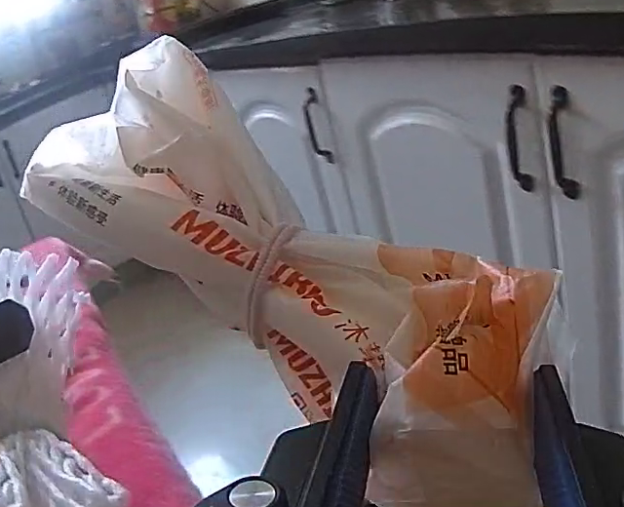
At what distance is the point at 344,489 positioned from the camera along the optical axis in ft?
0.291

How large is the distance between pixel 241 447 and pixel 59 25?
1818 mm

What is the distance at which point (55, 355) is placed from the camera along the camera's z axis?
202mm

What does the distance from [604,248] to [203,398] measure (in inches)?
41.83

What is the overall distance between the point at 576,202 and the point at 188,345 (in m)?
1.250

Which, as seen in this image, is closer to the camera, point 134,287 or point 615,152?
point 615,152

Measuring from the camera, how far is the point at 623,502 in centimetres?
7.0

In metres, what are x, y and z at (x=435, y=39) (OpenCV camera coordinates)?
(0.136, -0.249, 0.653)

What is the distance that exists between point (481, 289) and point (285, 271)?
5.2 centimetres

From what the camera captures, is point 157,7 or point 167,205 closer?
point 167,205

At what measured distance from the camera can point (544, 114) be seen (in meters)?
0.594

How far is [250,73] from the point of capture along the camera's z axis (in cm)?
107.4

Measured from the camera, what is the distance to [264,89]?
1059 mm

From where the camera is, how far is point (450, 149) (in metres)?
0.742

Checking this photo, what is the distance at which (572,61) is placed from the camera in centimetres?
53.2

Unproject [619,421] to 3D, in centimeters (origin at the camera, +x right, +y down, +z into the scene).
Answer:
(41.0, 23.7, 71.7)

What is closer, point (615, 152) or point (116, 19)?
point (615, 152)

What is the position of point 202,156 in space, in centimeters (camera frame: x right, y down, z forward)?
(-3.2, -2.7, 16.7)

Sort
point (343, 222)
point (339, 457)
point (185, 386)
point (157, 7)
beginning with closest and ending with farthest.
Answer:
point (339, 457)
point (343, 222)
point (185, 386)
point (157, 7)

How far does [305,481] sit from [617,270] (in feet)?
2.044

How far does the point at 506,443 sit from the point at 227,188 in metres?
0.100

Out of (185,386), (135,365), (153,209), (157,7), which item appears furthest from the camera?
(157,7)

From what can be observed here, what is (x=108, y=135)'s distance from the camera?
0.574 ft
